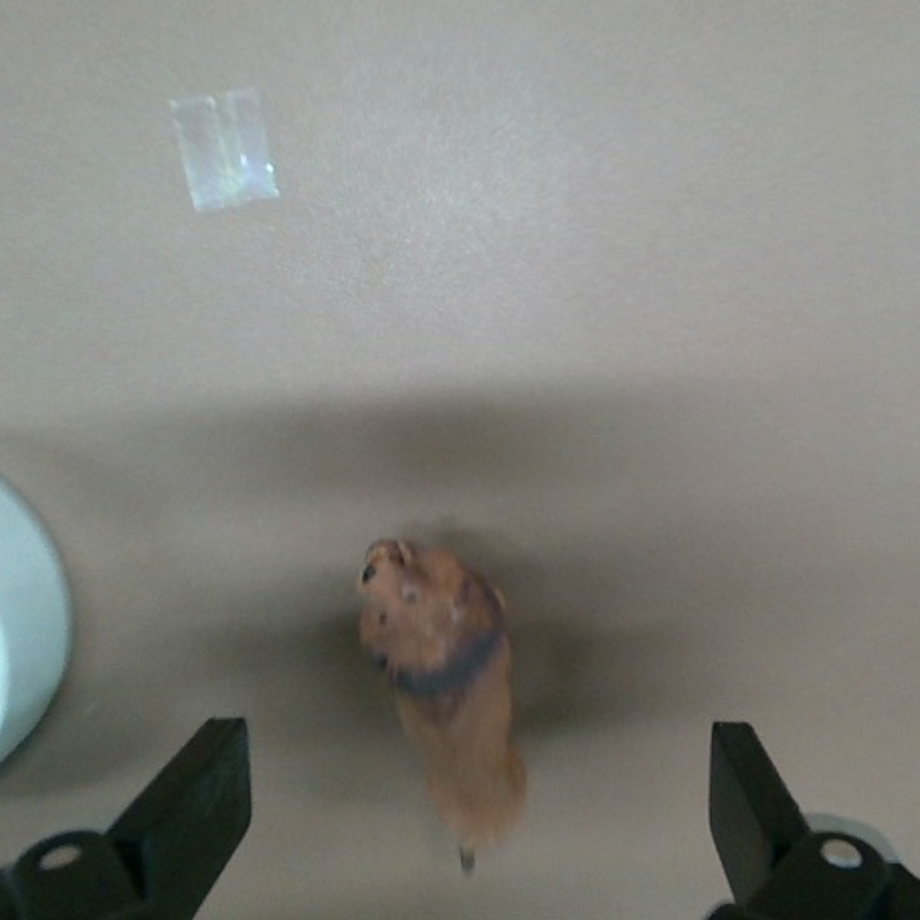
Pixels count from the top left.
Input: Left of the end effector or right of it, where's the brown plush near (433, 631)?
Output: To reach the brown plush near (433, 631), the hand has to go left.
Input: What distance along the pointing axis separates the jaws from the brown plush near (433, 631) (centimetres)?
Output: Along where the gripper points, the separation between its tips and the brown plush near (433, 631) is 2.7 centimetres.
